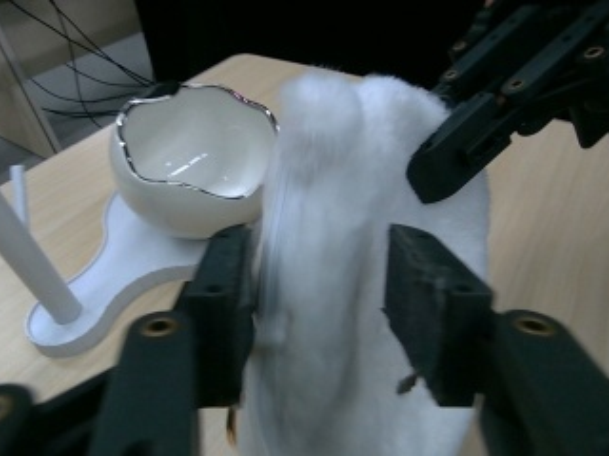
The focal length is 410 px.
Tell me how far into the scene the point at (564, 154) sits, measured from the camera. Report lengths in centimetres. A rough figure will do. It's roughly 43 centimetres from the lens.
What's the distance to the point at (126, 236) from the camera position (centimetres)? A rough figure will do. 34 centimetres from the camera.
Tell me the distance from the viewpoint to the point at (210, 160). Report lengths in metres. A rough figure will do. Around 0.34 metres.
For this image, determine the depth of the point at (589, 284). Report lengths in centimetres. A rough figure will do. That's 31 centimetres.
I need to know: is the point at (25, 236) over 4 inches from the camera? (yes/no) yes
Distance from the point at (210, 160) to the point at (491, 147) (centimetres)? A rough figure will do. approx 24 centimetres
